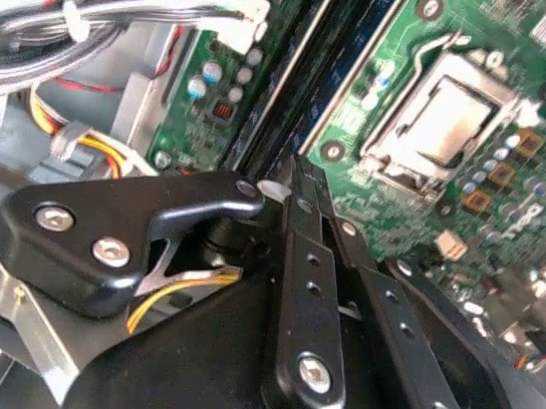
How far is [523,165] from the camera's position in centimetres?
20.7

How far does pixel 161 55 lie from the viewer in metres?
0.18

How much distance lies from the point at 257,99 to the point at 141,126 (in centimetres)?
6.4

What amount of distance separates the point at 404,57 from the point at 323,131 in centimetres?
4.8

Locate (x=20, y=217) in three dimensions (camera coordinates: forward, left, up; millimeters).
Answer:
(70, 45, -2)

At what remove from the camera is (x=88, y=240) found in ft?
0.24

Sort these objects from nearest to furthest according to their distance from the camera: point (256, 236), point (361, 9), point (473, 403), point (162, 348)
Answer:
1. point (162, 348)
2. point (473, 403)
3. point (256, 236)
4. point (361, 9)

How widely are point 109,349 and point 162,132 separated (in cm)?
14.4

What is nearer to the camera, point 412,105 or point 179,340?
point 179,340

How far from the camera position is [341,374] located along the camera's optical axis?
0.223ft

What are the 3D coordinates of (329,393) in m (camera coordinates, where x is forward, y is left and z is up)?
(0.063, -0.009, -0.030)

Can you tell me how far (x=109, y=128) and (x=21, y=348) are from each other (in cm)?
14.0

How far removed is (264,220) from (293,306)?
44mm

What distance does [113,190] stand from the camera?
0.292ft

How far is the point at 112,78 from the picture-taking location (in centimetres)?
19.0

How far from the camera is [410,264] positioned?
0.13 m

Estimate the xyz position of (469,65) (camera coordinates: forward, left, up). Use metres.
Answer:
(0.175, -0.087, 0.061)

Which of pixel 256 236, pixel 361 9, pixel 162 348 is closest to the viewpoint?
pixel 162 348

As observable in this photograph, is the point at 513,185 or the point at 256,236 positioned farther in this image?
the point at 513,185

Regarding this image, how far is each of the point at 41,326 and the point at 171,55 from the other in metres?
0.14

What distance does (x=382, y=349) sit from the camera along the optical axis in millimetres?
81

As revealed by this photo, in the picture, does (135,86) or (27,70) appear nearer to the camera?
(27,70)

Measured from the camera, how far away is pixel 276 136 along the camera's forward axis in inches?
7.39
